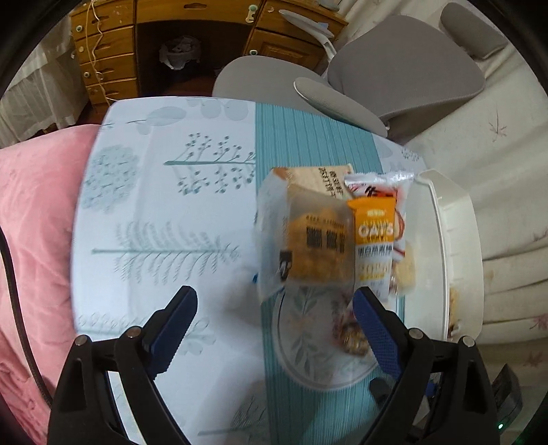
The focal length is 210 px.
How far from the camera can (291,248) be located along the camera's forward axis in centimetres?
16.0

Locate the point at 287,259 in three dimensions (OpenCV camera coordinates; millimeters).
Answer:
(11, 20, 158)

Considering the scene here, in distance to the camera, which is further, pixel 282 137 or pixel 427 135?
pixel 427 135

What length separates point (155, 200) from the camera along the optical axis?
7.55 inches

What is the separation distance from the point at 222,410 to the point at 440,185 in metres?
0.47

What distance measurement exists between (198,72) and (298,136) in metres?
1.20

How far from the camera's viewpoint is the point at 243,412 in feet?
0.55

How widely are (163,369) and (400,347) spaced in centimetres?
9.4

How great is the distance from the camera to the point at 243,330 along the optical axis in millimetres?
193

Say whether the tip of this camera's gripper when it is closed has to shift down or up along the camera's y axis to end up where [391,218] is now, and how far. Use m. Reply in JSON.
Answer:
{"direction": "up", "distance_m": 0.049}

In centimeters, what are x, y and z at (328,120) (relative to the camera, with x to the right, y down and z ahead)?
(9.3, -18.7, 30.8)

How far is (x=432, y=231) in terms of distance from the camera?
232 mm

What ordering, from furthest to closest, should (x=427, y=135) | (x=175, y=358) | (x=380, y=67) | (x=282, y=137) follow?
(x=380, y=67)
(x=427, y=135)
(x=282, y=137)
(x=175, y=358)

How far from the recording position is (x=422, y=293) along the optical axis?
239 millimetres

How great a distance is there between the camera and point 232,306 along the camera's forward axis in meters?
0.20

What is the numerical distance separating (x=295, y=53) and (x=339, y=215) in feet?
2.93

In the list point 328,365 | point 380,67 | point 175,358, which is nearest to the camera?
point 175,358

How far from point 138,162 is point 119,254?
0.10 m

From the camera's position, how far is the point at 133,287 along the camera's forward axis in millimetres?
166

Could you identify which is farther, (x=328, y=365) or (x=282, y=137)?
(x=282, y=137)

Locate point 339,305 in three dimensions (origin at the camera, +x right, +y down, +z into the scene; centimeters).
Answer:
(8.1, 8.9, 23.5)

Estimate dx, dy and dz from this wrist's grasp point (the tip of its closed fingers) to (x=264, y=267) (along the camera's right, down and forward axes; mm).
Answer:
(-6, -8, 29)

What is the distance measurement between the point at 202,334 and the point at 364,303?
0.15 m

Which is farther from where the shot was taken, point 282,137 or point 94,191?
point 282,137

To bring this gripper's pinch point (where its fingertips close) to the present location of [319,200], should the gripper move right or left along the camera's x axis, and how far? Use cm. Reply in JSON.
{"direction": "right", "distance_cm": 4.1}

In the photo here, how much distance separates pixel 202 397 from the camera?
0.522 feet

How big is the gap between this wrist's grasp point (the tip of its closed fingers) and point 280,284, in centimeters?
2.8
